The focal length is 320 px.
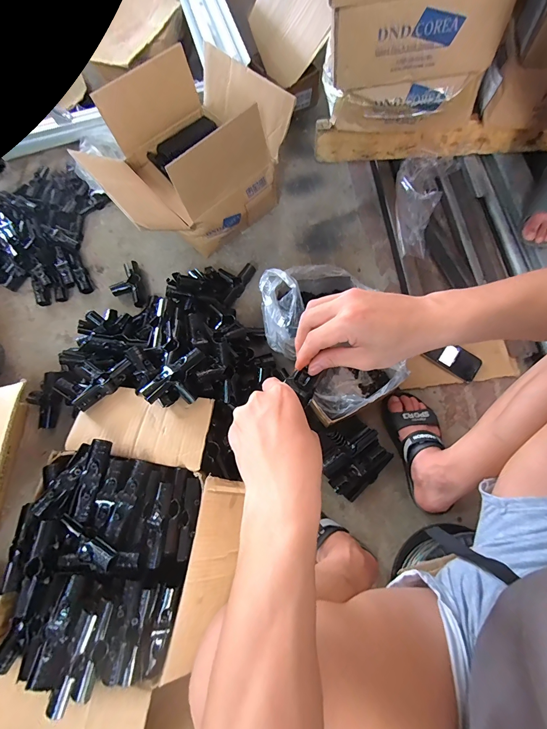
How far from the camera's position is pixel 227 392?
634 mm

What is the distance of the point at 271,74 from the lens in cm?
103.5

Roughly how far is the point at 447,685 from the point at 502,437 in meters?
0.32

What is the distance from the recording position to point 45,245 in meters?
0.87

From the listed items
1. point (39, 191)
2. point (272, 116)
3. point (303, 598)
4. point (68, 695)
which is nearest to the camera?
point (303, 598)

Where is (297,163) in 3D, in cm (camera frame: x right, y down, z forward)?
(7.7, -64.2, 101.2)

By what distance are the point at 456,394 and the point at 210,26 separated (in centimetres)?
124.1

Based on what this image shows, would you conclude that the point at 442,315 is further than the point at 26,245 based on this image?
No

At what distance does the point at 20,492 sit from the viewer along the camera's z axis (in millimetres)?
639

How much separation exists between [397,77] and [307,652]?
0.97 m

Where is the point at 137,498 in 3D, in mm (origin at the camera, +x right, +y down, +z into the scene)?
(-233, 231, 543)

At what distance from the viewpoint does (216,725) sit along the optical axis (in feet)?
0.58

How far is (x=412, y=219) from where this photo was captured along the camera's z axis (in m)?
0.83

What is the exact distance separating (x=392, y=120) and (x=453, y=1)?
8.63 inches

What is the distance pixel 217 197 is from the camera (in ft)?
2.56

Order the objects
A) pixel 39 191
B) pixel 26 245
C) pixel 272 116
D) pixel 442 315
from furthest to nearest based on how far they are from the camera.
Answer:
pixel 39 191
pixel 26 245
pixel 272 116
pixel 442 315

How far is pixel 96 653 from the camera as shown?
462 millimetres

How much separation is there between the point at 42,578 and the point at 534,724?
619mm

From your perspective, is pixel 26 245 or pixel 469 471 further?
pixel 26 245

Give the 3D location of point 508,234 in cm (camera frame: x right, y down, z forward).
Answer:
(61.6, -34.2, 82.7)

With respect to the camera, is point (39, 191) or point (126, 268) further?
point (39, 191)

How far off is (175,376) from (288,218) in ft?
1.97

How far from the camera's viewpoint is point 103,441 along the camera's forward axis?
563 mm
